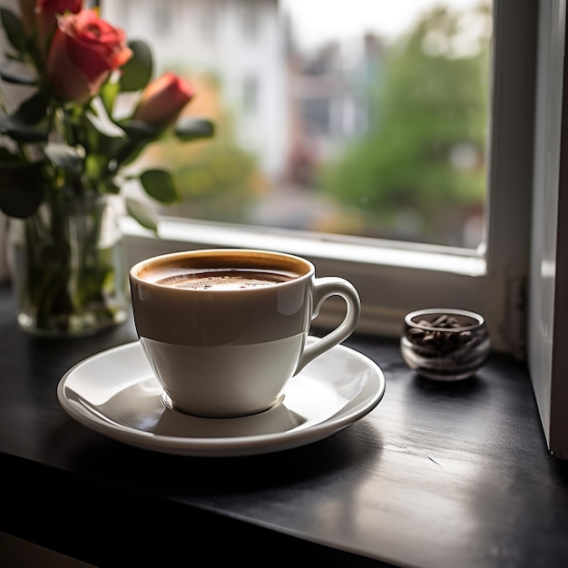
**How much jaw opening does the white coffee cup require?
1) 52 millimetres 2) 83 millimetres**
2) 83 millimetres

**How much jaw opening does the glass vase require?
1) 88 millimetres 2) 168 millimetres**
1) 88 millimetres

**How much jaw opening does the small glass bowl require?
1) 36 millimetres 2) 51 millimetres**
2) 51 millimetres

